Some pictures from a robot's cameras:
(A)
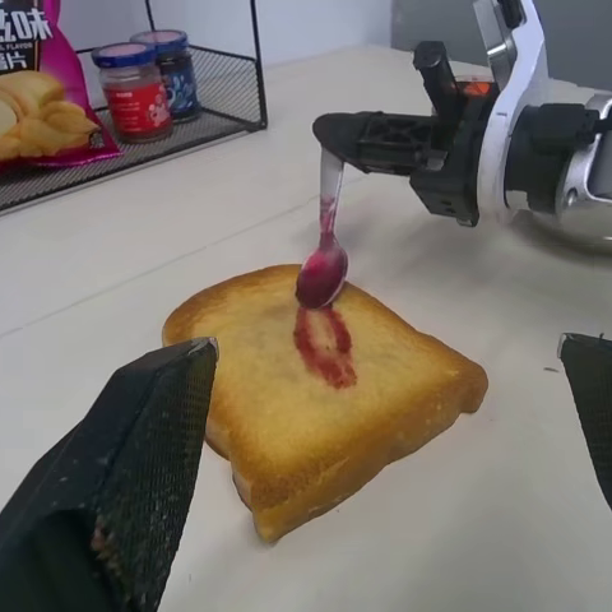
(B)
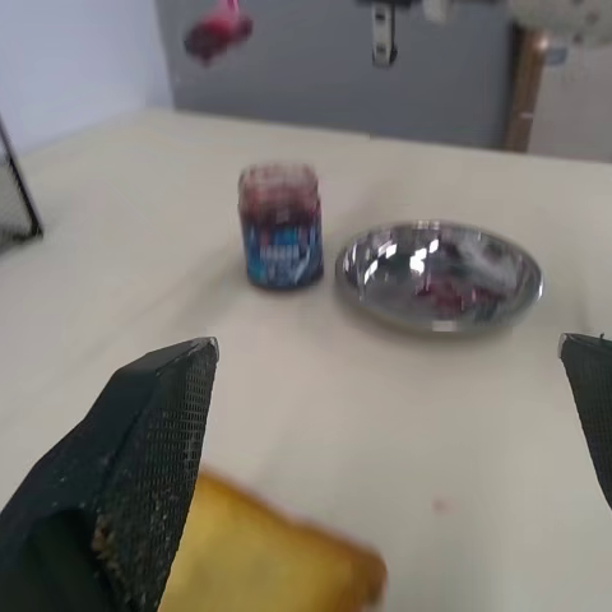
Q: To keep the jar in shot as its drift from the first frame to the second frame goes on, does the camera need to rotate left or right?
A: right
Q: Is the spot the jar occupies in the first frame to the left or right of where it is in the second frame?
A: left
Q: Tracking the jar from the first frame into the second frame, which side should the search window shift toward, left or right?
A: right
